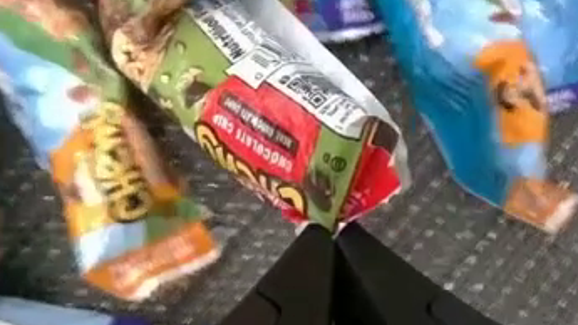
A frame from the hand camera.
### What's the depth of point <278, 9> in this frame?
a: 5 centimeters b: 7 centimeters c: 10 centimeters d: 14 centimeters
d

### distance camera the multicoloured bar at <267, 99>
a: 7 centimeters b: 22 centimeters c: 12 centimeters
c

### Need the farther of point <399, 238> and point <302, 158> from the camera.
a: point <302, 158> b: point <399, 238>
b

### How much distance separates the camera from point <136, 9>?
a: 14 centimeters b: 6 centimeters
a

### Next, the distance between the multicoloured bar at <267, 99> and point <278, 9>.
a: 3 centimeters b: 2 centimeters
a

